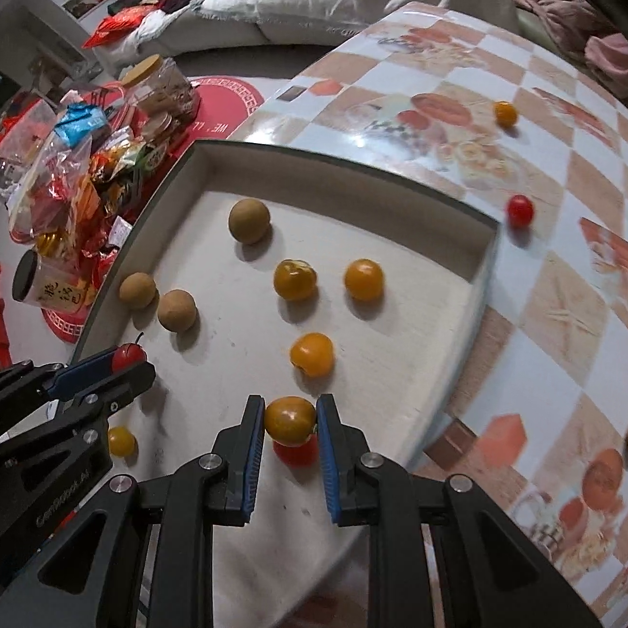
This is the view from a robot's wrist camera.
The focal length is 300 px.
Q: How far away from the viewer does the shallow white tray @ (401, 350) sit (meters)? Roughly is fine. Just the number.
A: 0.15
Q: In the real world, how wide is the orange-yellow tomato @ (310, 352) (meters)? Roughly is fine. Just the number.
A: 0.02
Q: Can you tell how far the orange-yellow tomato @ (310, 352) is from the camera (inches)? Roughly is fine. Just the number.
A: 6
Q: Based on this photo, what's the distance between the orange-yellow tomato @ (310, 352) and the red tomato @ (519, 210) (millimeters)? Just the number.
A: 150
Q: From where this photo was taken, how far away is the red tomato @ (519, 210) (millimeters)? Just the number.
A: 124
